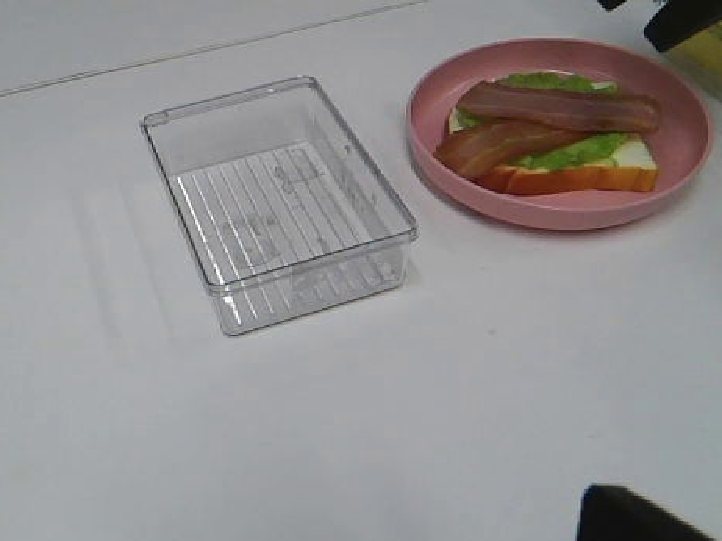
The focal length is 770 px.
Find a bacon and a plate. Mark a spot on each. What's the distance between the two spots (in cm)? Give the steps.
Bacon: at (571, 110), depth ≈ 53.9 cm
Plate: at (682, 141), depth ≈ 54.8 cm
Offset across the image ≈ 8.4 cm
Depth offset = 54.8 - 53.9 = 0.9 cm
Total distance = sqrt(offset across the image^2 + depth offset^2) = sqrt(8.4^2 + 0.9^2) = 8.4 cm
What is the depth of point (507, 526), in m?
0.384
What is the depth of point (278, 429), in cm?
42.9
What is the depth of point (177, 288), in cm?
50.5
